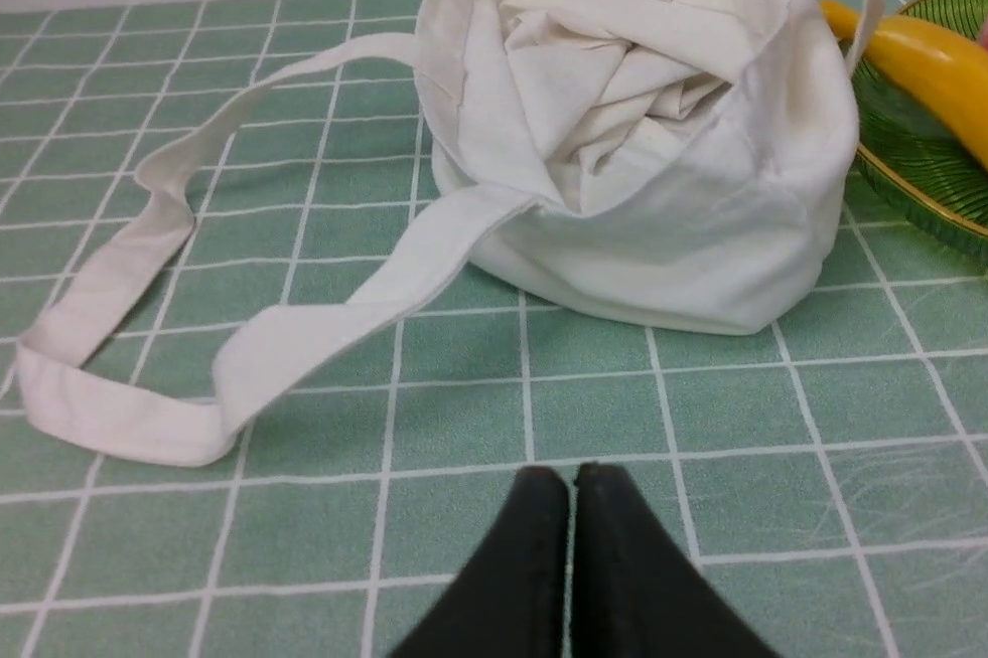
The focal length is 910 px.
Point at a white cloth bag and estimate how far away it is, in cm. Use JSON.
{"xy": [649, 135], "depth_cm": 43.4}
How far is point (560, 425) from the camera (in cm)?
31.0
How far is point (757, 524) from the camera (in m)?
0.278
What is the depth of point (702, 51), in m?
0.413
